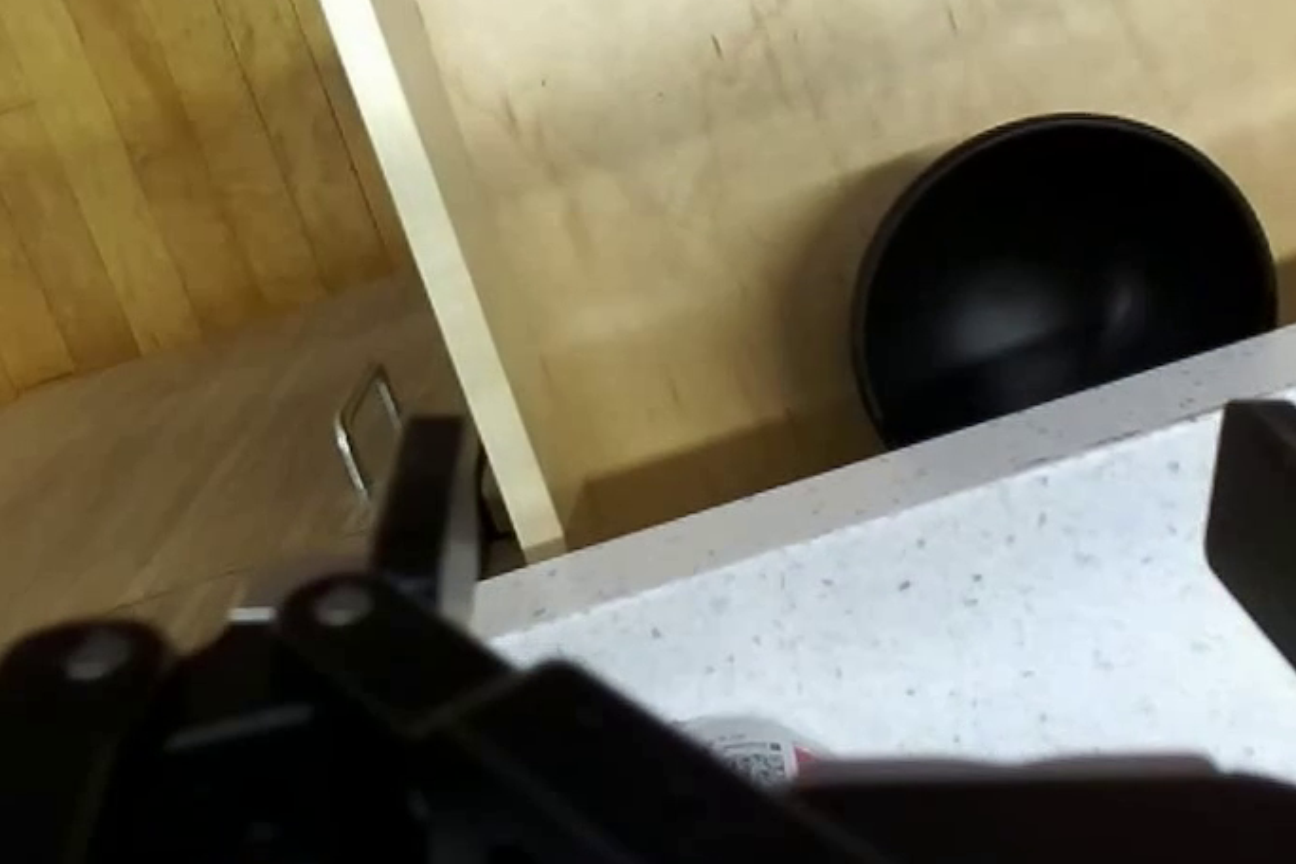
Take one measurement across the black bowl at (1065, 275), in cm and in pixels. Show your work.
Actual size ≈ 11.4 cm
Opposite edges: (851, 318), (1243, 195)
Apparent size = sqrt((1243 - 851)^2 + (318 - 195)^2) = 411 px
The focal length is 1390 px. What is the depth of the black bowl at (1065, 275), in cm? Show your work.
Depth = focal length * actual size / apparent size = 1390 * 11.4 / 411 = 38.6 cm
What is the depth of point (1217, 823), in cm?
9.3
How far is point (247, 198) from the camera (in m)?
1.157
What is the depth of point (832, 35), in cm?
43.6
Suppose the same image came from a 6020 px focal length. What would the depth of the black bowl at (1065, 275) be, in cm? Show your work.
Depth = focal length * actual size / apparent size = 6020 * 11.4 / 411 = 167.0 cm
